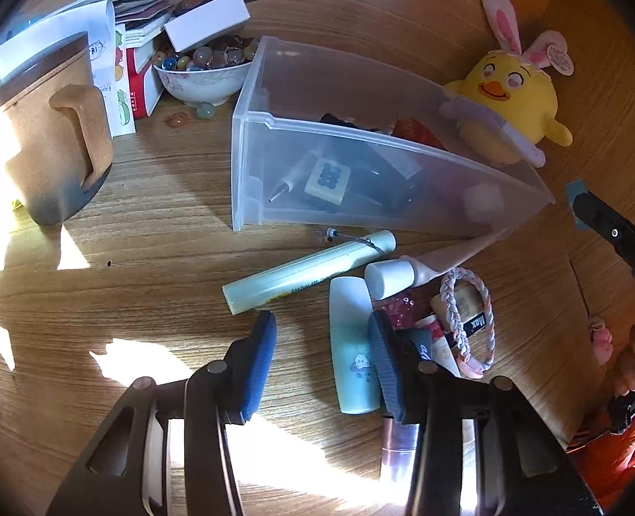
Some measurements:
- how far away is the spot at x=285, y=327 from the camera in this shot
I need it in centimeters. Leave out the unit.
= 13.1
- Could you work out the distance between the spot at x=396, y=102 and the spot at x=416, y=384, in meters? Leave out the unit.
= 0.275
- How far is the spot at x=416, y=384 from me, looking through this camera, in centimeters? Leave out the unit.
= 7.1
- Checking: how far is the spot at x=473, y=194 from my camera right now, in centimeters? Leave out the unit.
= 15.1
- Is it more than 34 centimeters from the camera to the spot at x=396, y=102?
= Nope.
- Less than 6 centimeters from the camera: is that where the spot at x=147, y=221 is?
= Nope.
